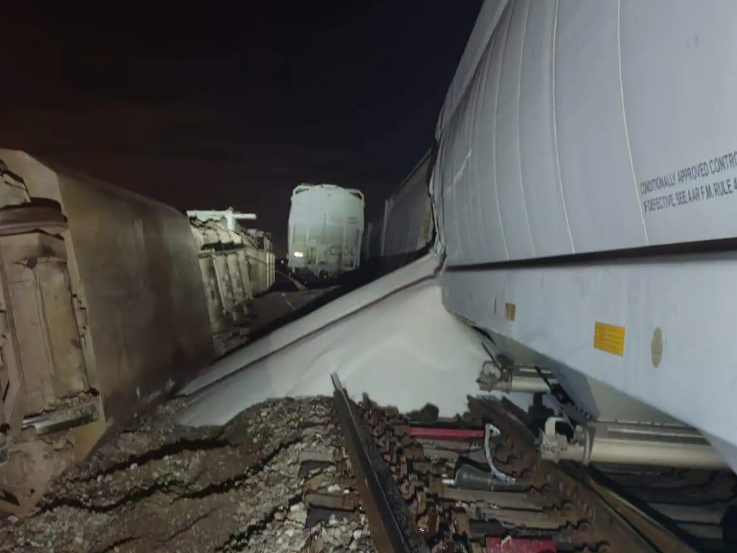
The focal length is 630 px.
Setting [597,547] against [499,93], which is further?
[499,93]

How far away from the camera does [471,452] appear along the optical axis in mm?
5482

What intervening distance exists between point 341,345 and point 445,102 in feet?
11.1

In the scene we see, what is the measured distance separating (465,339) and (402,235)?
4.84 m

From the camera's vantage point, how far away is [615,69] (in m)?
2.51

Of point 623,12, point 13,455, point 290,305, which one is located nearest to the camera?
point 623,12

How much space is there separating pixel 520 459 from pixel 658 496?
0.99 meters

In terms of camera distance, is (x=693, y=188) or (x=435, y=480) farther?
(x=435, y=480)

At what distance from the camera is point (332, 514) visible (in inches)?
157

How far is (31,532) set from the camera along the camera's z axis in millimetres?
3922

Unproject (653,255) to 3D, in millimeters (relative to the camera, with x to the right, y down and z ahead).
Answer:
(1054, -78, 2365)

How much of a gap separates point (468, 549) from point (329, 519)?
902 millimetres

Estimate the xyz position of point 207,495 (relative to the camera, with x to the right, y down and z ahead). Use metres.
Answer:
(-1.14, 1.54, 4.41)

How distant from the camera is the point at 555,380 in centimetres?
541

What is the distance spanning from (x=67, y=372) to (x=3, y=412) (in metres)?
0.89

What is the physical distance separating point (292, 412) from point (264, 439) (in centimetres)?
70

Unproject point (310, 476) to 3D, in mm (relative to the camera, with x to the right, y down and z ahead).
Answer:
(-426, 1468, 4631)

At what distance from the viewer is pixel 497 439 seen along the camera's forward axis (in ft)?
18.5

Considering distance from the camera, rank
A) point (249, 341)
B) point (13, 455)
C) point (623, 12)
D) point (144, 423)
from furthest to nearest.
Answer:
point (249, 341) > point (144, 423) > point (13, 455) > point (623, 12)

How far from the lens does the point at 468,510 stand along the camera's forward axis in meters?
4.34

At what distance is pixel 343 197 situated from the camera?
70.6ft

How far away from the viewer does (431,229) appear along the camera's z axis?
8494 mm
